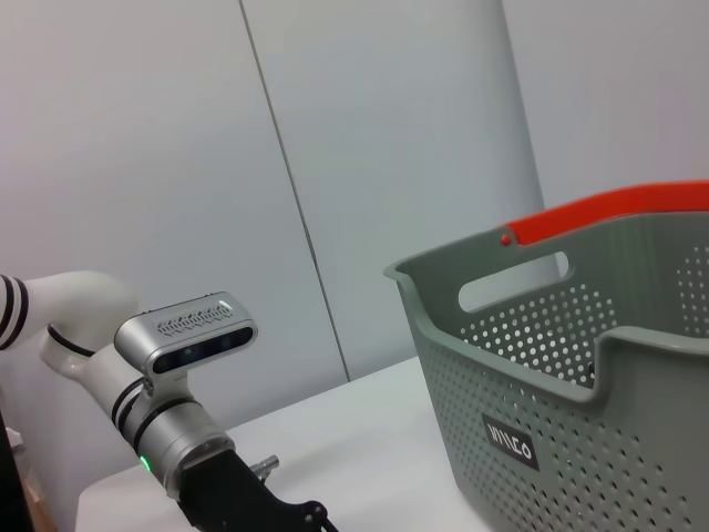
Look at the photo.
What's farther from the viewpoint: the point at 149,360 or the point at 139,26?
Options: the point at 139,26 | the point at 149,360
the point at 139,26
What's the z-distance of the point at 476,43 from the camera?
Options: 0.917 meters | 0.474 meters | 1.772 meters
0.917 meters
What's the range from the camera to the point at 267,210?
Options: 0.859 meters | 0.455 meters
0.859 meters
is the point at 407,167 further away than 2 meters from cam
Options: Yes | No
No
Now find how far the point at 484,94 is from the point at 407,167.
Options: 0.075 meters | 0.151 meters | 0.037 meters
0.151 meters
